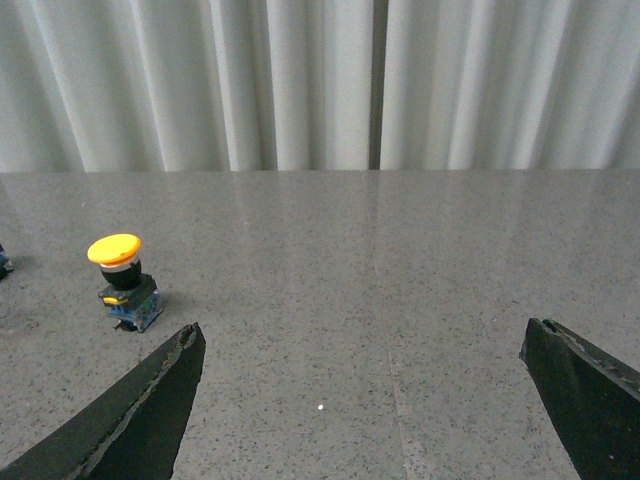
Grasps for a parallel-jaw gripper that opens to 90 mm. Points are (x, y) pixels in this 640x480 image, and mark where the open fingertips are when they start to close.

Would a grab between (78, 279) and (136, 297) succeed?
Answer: Yes

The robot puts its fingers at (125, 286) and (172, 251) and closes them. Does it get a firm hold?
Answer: No

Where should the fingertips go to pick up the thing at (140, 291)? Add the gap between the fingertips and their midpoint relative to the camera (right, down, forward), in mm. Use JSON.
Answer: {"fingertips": [[83, 288], [161, 265]], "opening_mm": 60, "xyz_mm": [-161, 26, 325]}

